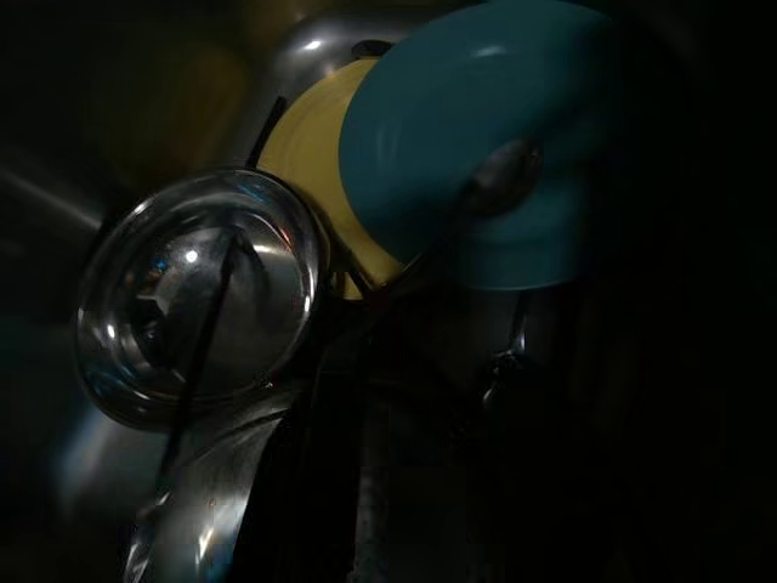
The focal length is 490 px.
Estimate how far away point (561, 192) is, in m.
0.298
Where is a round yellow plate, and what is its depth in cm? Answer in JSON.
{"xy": [300, 148], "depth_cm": 38.2}
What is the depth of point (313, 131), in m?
0.387
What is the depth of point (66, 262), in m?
0.323
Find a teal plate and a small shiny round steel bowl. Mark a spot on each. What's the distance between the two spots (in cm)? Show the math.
Teal plate: pixel (489, 75), depth ≈ 33.5 cm
Small shiny round steel bowl: pixel (152, 278), depth ≈ 31.8 cm
Gap in the image plane ≈ 26.2 cm
Depth gap = 33.5 − 31.8 = 1.7 cm
Total distance = √(gap in the image plane² + depth gap²) = √(26.2² + 1.7²) = 26.3 cm
